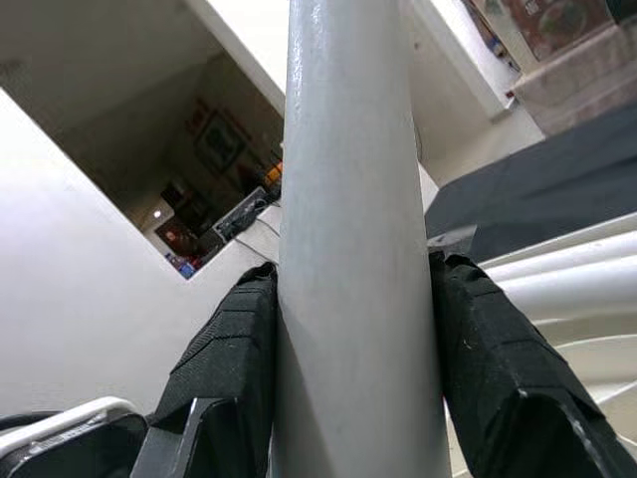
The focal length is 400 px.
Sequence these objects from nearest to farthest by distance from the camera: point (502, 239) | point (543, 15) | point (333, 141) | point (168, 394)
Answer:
point (168, 394) → point (333, 141) → point (502, 239) → point (543, 15)

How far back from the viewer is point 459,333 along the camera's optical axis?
0.07 meters

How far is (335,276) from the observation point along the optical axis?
7.8 centimetres

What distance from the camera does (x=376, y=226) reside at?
0.265 ft

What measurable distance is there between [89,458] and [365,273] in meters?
0.12

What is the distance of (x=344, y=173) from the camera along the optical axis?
0.08 metres

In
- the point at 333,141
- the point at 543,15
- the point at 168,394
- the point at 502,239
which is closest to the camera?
the point at 168,394

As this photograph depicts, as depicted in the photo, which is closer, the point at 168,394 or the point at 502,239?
the point at 168,394

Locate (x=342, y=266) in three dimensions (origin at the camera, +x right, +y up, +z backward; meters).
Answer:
(0.004, -0.007, -0.078)

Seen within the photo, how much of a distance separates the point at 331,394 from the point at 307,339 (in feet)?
0.04

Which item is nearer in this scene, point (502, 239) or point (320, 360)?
point (320, 360)

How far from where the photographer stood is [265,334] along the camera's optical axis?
75mm

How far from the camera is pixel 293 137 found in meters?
0.09

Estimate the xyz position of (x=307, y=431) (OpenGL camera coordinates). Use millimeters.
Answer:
(-2, -37, -72)

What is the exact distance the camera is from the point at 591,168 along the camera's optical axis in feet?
1.70

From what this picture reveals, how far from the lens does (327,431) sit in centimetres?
7.1

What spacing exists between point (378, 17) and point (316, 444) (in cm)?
9.5

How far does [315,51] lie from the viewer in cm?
9.4

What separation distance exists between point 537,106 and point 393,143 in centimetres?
105.2

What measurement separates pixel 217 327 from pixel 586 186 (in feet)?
1.77

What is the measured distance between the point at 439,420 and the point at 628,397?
0.596 feet

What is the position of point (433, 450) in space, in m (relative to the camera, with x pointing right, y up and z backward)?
(0.021, -0.042, -0.074)
